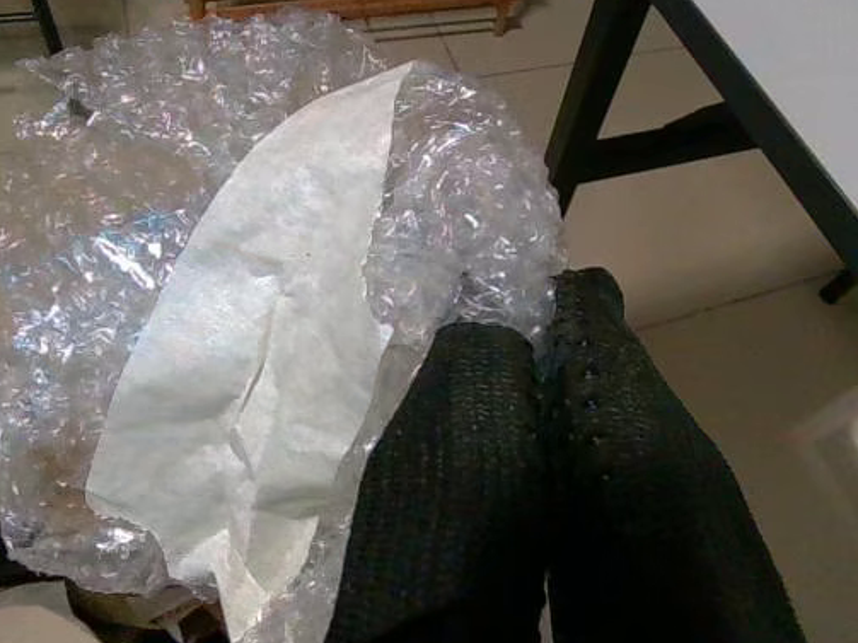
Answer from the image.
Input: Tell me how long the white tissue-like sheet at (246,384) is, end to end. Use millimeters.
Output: about 86 millimeters
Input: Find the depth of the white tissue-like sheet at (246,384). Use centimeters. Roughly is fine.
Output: about 11 centimeters
